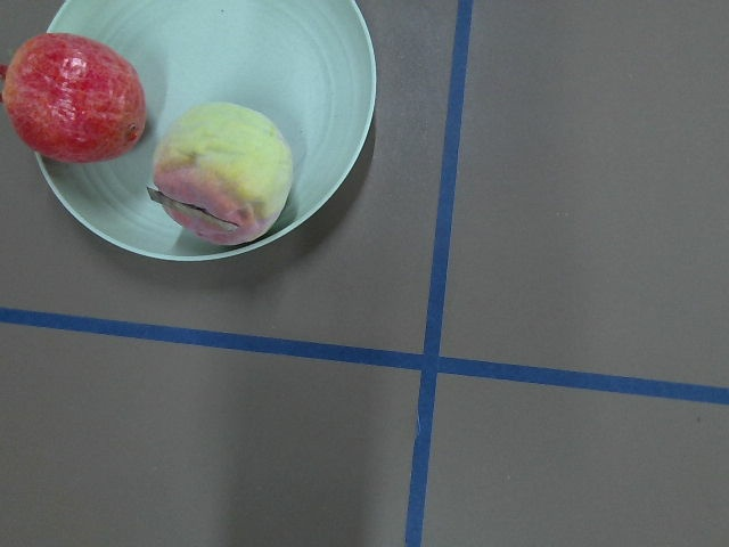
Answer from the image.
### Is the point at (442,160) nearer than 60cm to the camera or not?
yes

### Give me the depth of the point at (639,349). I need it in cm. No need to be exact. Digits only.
33

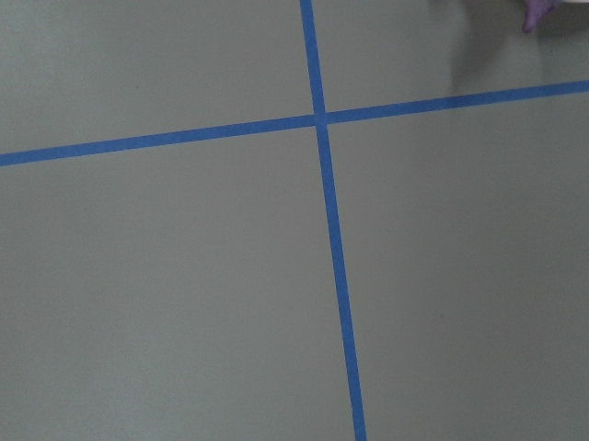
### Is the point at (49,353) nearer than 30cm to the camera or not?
no

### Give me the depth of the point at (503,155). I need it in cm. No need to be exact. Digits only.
38

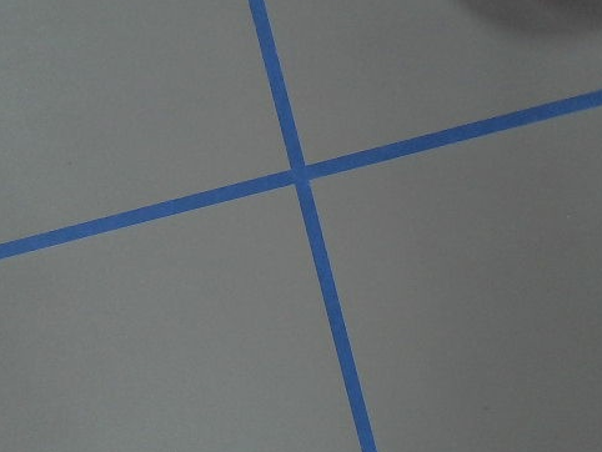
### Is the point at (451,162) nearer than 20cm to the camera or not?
no

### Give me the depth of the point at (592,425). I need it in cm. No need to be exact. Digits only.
39

